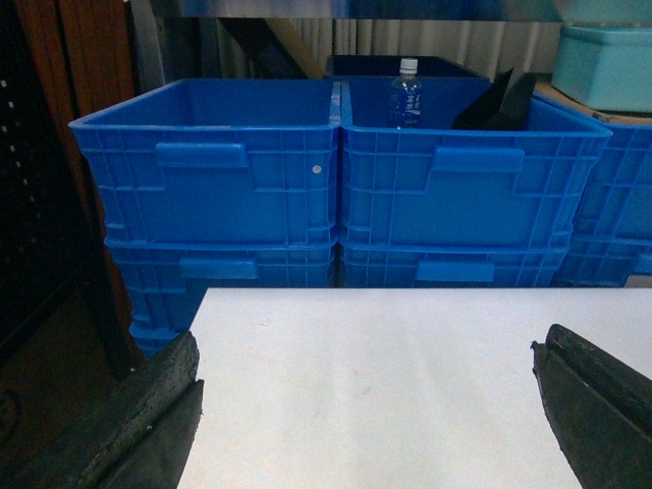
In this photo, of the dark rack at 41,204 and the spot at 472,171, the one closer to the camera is the spot at 472,171.
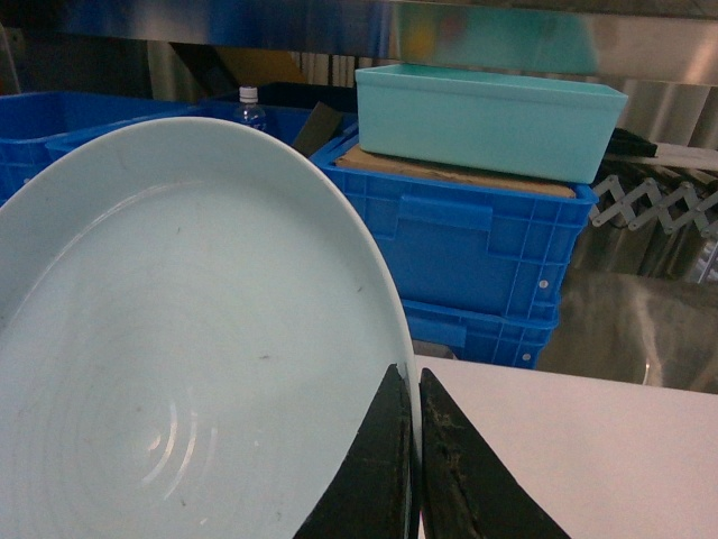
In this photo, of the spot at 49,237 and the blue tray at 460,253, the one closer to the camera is the spot at 49,237.
